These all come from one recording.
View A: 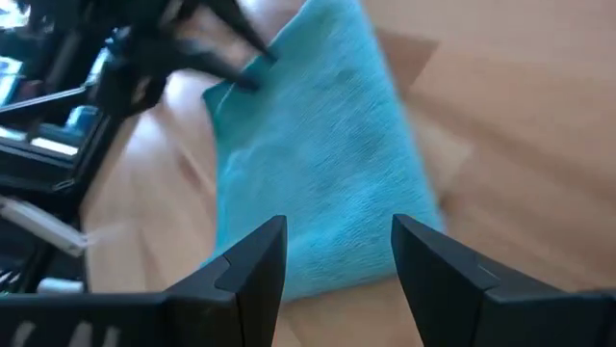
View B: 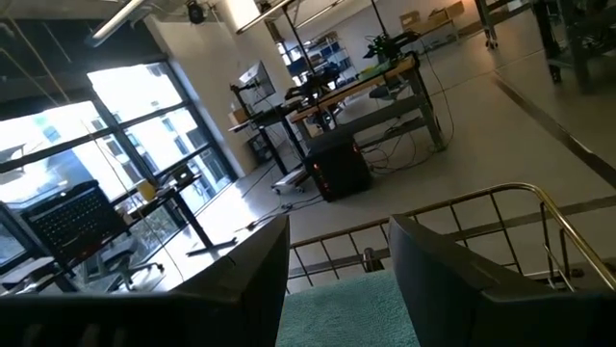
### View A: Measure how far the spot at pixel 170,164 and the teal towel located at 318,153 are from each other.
My estimate is 0.22 m.

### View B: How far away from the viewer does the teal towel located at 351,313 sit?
It's roughly 0.23 m from the lens.

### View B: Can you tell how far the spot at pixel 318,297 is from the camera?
Around 0.26 m.

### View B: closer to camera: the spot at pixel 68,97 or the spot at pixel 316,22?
The spot at pixel 68,97 is in front.

